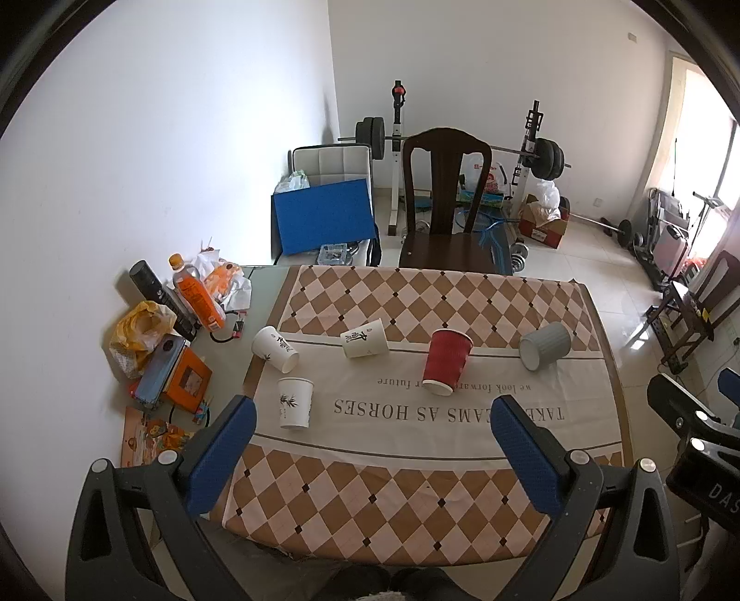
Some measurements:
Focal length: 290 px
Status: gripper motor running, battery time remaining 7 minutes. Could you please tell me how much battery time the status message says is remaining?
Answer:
The status message says 7 minutes of battery time remain.
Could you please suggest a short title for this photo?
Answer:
Cups on a Patterned Table
At what distance from the camera does the point at 183,404 appear in cm? Reply in plain English.
Answer:
Roughly 47.2 cm from the viewpoint.
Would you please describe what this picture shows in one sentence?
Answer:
Several cups, some upright and some lying on their sides, are on a table with a diamond-patterned cloth, with a wooden chair and a barbell rack behind it.
Find the depth of the point at 278,304. Measure in cm. Reply in plain English.
Answer:
The point at 278,304 sits about 70.1 cm away.
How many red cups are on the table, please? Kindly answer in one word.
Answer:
One
Camera distance of the checked cloth located at 393,499 in cm? Reply in plain English.
Answer:
I'd say 41.3 cm.
